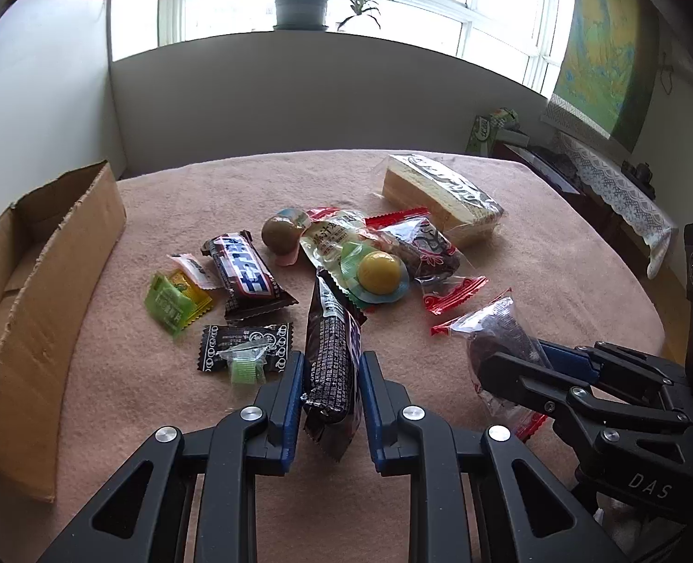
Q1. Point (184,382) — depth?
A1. Somewhere near 122 millimetres.

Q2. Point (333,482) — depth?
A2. Somewhere near 101 millimetres.

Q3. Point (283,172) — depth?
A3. Somewhere near 284 millimetres.

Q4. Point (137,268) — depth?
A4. Somewhere near 171 millimetres.

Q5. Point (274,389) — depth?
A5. Somewhere near 90 millimetres.

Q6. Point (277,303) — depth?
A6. Somewhere near 158 millimetres.

